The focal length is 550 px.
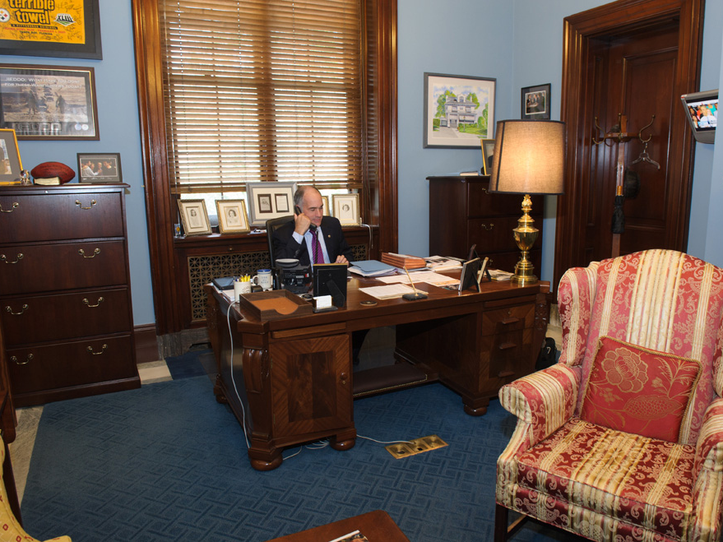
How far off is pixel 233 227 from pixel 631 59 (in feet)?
11.1

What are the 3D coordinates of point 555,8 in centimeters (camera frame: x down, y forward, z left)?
(-219, 460, -162)

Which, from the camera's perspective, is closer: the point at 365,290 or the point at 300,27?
the point at 365,290

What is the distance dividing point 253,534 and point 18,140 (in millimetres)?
3044

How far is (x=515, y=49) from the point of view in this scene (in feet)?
16.7

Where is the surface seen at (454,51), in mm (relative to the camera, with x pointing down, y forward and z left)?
(-1942, 4890, -823)

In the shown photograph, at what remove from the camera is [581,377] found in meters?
2.21

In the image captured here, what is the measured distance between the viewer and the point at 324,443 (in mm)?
2779

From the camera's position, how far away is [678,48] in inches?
144

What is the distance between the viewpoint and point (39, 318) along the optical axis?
333 centimetres

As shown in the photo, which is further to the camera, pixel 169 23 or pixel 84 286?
pixel 169 23

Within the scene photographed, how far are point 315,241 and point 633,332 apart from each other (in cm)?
212

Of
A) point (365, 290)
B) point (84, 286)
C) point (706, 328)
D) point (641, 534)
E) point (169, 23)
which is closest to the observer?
point (641, 534)

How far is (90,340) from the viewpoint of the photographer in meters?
3.46

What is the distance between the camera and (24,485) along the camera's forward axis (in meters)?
2.48

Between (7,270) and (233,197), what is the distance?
172cm

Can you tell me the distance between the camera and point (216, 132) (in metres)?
4.34

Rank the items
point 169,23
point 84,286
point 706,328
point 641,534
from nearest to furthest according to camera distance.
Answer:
point 641,534 < point 706,328 < point 84,286 < point 169,23

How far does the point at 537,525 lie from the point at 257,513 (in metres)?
1.11

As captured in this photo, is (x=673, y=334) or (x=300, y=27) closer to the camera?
(x=673, y=334)

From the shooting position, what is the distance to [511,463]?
1.84m

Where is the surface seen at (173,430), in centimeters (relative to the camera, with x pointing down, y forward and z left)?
(85, 298, 101)

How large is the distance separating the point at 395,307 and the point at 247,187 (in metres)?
2.22
